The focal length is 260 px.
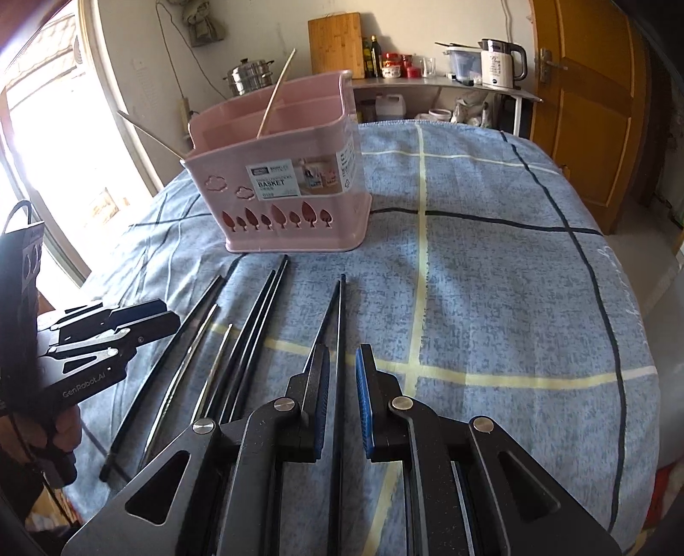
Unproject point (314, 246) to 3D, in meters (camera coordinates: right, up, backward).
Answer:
(-0.023, 0.036, -0.229)

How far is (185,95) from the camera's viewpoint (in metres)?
1.041

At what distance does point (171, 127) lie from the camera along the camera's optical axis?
3.451 ft

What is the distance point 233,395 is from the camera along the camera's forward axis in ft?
0.500

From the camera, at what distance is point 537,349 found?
0.131 meters

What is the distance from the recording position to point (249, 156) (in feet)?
0.553

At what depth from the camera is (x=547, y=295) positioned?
153 mm

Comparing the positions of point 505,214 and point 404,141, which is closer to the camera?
point 505,214

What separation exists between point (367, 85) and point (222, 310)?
3.776ft

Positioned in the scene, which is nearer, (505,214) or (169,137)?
(505,214)

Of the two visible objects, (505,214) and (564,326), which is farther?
(505,214)

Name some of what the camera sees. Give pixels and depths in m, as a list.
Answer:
- pink basket (277,188): 0.190 m

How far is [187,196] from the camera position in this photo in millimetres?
385

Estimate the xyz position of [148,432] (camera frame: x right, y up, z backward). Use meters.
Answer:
(-0.148, -0.112, -0.139)

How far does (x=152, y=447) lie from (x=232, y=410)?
0.083m

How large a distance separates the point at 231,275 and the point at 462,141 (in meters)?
0.388

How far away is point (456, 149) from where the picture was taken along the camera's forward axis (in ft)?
1.070

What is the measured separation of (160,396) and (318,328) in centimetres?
14.0
